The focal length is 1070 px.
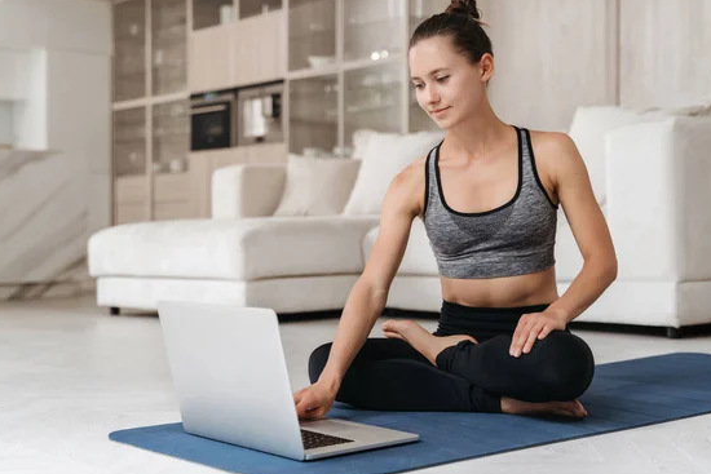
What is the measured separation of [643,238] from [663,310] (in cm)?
26

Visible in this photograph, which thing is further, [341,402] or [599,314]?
[599,314]

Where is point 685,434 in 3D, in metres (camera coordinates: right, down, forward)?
(0.58, 0.35, 1.89)

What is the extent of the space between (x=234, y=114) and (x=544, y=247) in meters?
6.24

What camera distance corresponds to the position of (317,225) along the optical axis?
463 centimetres

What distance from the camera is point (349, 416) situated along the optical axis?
204 centimetres

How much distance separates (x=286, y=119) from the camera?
7548 millimetres

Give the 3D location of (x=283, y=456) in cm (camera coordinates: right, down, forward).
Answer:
(-11, 34, 166)

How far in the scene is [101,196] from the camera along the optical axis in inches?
365

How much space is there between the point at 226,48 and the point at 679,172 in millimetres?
5114

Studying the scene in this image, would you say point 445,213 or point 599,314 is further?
point 599,314

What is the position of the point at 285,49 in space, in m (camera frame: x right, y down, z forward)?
(-0.49, -1.31, 7.52)

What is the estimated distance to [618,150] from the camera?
373cm

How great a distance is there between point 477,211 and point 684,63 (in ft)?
12.3

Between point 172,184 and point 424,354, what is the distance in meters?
6.78

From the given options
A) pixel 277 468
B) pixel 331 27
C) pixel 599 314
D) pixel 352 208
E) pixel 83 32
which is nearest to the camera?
pixel 277 468

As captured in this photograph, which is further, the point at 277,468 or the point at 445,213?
the point at 445,213

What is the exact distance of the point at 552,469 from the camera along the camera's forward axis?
159cm

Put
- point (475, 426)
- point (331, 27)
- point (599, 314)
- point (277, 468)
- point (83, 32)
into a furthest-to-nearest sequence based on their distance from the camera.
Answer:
point (83, 32), point (331, 27), point (599, 314), point (475, 426), point (277, 468)

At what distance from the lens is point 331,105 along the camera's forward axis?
23.7ft

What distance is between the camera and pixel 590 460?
166 cm

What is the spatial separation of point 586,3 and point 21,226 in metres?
3.47

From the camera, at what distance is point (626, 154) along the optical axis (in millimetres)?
3708
